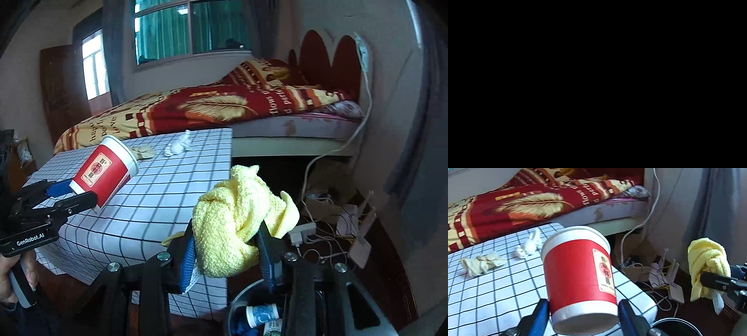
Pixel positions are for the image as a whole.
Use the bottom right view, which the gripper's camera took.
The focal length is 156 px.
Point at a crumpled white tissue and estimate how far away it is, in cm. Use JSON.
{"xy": [530, 247], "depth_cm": 39.7}
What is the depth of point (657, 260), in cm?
107.3
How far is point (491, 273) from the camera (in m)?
0.348
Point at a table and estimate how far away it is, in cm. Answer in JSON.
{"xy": [459, 318], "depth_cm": 22.6}
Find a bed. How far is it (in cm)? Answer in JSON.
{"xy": [510, 211], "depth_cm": 57.2}
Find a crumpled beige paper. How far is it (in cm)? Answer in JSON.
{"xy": [482, 263], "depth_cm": 33.5}
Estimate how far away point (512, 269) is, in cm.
36.1
